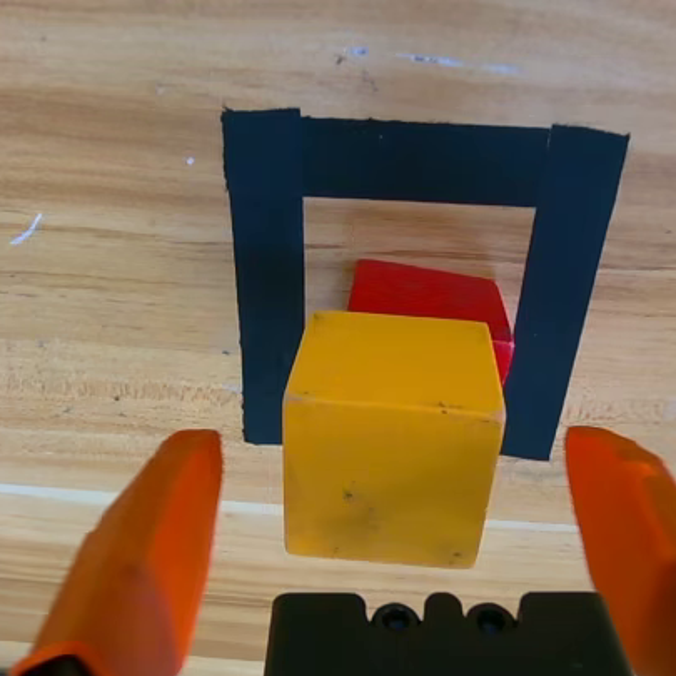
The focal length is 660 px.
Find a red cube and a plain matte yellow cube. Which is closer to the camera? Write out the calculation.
Red cube: at (389, 287), depth ≈ 17.5 cm
Plain matte yellow cube: at (393, 401), depth ≈ 11.8 cm
Comparison: 11.8 < 17.5
Closer: plain matte yellow cube
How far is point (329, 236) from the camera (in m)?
0.181
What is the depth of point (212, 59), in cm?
15.8
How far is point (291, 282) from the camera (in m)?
0.189
